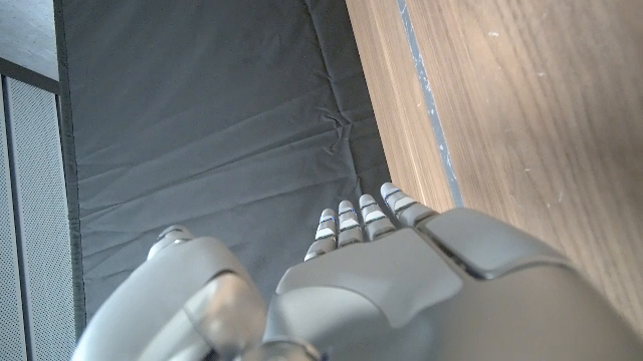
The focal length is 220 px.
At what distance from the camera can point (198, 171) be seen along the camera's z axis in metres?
0.57

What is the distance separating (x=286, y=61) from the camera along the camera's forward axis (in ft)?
1.83

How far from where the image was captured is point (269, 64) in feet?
1.86

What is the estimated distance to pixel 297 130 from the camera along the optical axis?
535 millimetres

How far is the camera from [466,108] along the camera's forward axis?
7.22 inches

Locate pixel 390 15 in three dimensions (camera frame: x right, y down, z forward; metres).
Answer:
(0.096, -0.206, 0.293)

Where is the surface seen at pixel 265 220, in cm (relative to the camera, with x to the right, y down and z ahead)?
(-12.0, 7.3, 52.5)

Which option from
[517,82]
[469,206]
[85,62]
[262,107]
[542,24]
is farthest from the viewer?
[85,62]

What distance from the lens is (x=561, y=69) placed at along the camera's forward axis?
4.23 inches

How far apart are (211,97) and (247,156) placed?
0.603ft

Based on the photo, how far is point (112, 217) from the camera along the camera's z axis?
595 mm

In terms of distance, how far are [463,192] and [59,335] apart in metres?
1.64

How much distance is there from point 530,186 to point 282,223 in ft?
1.45

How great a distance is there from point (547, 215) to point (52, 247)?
5.531 feet

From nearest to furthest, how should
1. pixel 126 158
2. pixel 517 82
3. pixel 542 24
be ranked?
1. pixel 542 24
2. pixel 517 82
3. pixel 126 158

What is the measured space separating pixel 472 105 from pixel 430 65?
7.3 cm

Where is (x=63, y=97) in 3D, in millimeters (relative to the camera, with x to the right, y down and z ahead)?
(-757, -245, 669)

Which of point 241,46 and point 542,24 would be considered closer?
point 542,24

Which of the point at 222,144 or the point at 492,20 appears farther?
the point at 222,144

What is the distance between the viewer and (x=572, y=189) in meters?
0.12

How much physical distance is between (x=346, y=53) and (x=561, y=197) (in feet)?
1.68

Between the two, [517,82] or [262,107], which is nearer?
[517,82]

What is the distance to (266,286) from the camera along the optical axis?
1.663ft
